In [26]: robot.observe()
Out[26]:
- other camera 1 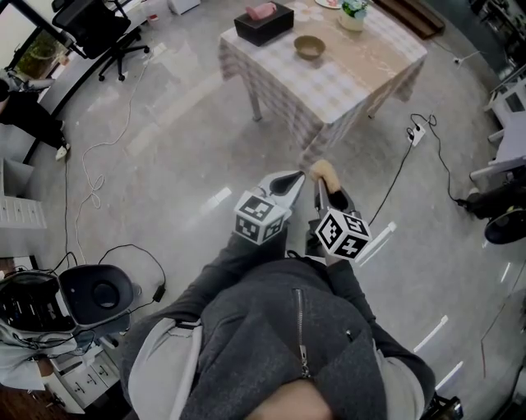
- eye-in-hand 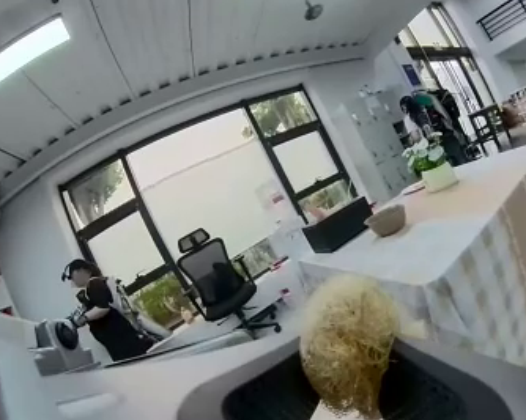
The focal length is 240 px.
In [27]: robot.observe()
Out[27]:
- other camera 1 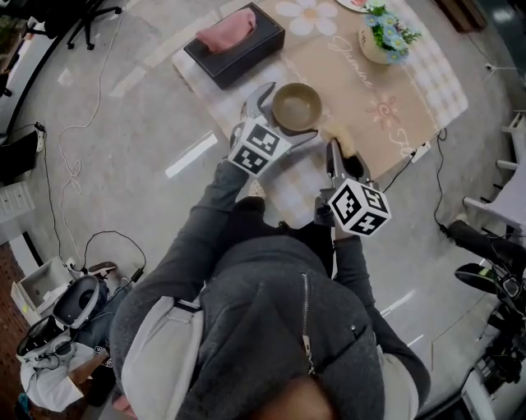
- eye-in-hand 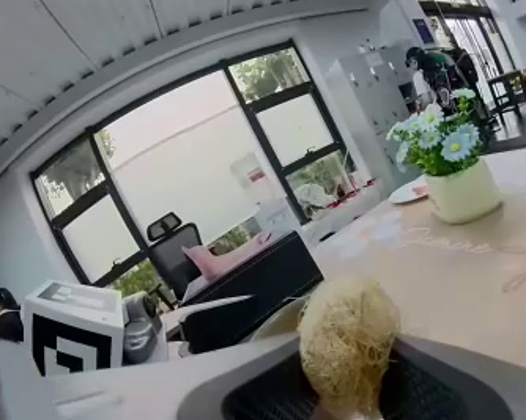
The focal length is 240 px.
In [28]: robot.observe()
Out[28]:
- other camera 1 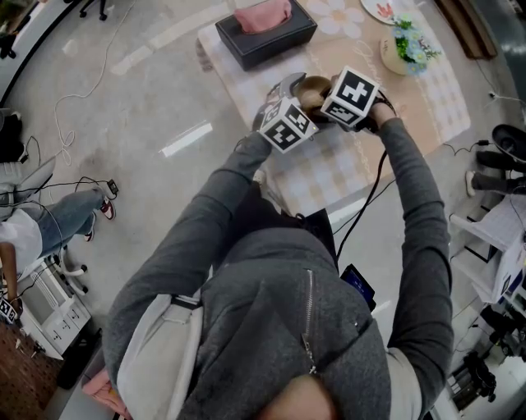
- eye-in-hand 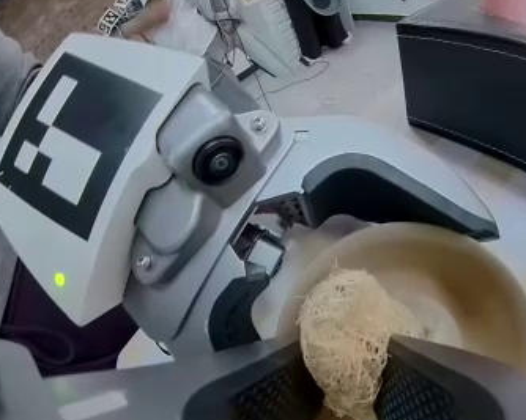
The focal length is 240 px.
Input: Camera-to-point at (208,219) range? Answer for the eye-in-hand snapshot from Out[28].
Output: 0.3 ft
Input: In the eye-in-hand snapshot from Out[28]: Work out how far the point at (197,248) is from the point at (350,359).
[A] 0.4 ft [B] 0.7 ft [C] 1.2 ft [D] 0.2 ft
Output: D
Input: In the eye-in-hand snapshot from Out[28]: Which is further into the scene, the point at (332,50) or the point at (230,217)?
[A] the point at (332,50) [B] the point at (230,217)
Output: A
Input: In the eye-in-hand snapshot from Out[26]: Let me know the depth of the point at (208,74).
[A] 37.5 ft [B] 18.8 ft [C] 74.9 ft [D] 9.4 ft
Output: D
